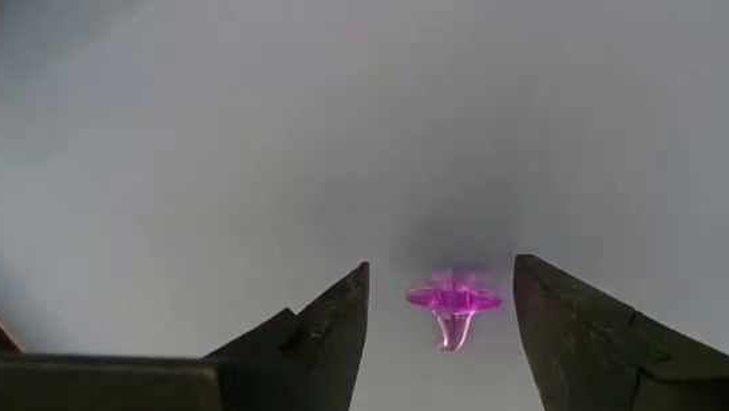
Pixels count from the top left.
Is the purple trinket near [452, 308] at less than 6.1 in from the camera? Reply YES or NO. YES
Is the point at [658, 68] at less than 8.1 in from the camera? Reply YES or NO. YES
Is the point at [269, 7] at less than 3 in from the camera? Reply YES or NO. NO
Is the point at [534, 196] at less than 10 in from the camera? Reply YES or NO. YES
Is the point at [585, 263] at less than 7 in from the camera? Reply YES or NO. YES
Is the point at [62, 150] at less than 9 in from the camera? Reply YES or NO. YES
